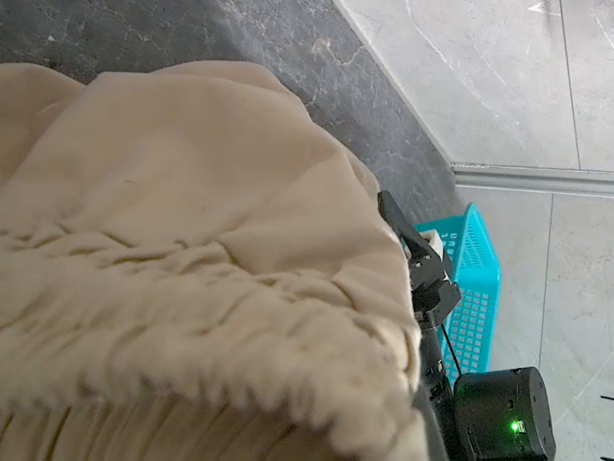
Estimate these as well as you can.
So how far away from us is the spot at (481, 207) in this picture in m?
Answer: Looks like 0.866 metres.
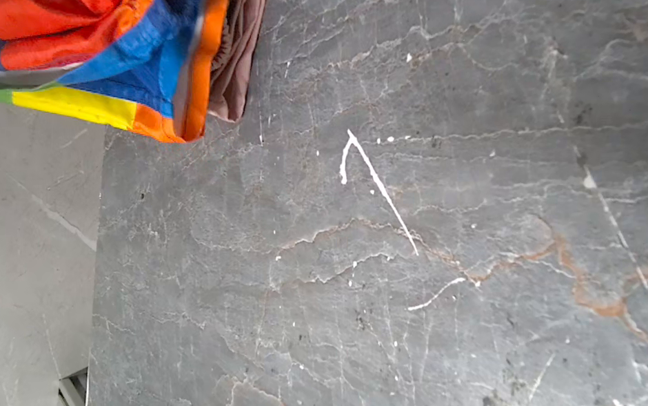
So how far away from us is the spot at (256, 114) in this picture in m?
Answer: Looks like 0.293 metres.
